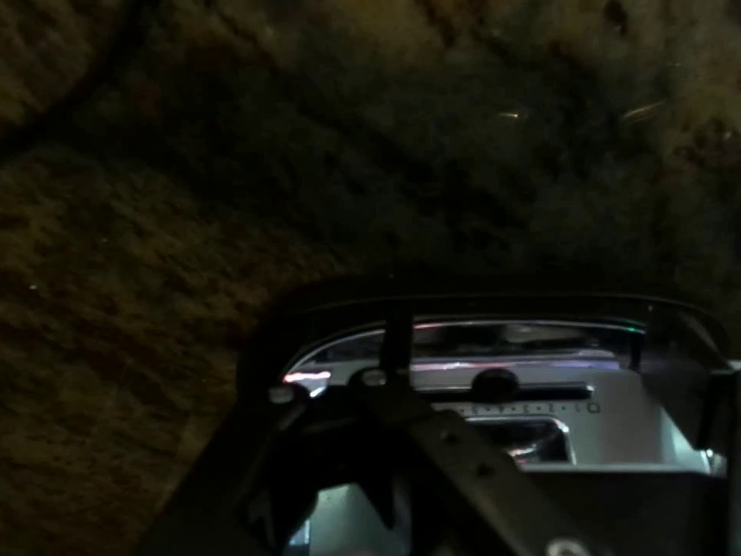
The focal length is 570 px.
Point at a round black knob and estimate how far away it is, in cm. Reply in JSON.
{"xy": [495, 381], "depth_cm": 17.5}
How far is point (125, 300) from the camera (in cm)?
21.1
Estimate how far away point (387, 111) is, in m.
0.166
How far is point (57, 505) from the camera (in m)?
0.300
